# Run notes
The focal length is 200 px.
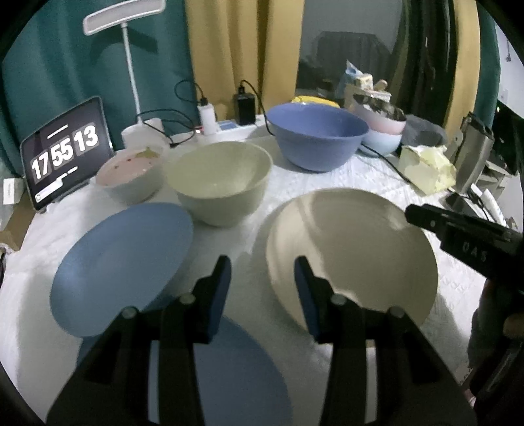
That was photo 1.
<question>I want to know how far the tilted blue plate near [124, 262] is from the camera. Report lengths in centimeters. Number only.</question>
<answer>17.4</answer>
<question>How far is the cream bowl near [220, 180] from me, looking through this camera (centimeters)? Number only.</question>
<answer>27.2</answer>
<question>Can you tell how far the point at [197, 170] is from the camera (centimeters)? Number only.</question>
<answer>24.7</answer>
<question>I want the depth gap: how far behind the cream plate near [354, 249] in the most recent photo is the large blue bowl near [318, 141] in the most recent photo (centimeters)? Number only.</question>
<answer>3.4</answer>
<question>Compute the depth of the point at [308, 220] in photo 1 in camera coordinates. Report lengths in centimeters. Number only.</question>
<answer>22.0</answer>
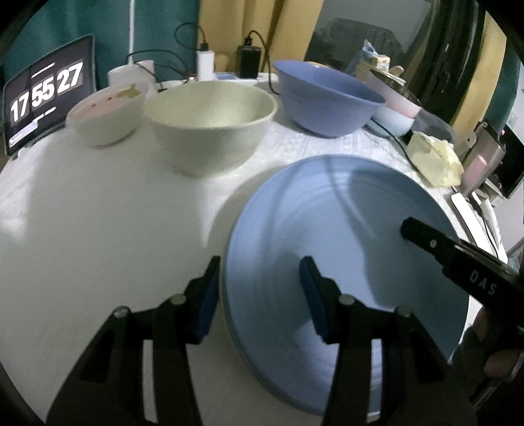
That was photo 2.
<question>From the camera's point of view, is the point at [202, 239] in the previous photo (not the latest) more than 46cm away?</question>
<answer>no</answer>
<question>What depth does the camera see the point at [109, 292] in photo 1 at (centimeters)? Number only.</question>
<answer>15.0</answer>
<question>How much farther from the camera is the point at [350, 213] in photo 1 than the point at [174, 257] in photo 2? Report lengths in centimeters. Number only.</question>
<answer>9.8</answer>
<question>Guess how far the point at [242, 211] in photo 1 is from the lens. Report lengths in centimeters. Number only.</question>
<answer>20.3</answer>
